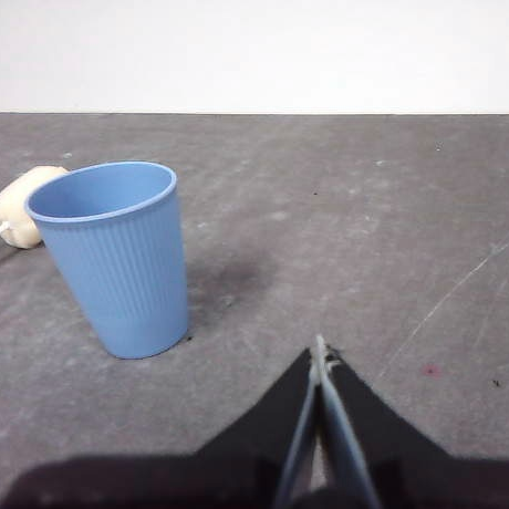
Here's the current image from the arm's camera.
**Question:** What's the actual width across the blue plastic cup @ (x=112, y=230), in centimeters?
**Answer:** 7.0 cm

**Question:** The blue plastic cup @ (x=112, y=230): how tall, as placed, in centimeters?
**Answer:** 10.5 cm

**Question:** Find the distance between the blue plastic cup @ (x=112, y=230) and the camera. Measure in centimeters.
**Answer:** 25.9 cm

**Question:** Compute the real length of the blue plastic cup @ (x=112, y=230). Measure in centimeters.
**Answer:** 12.1 cm

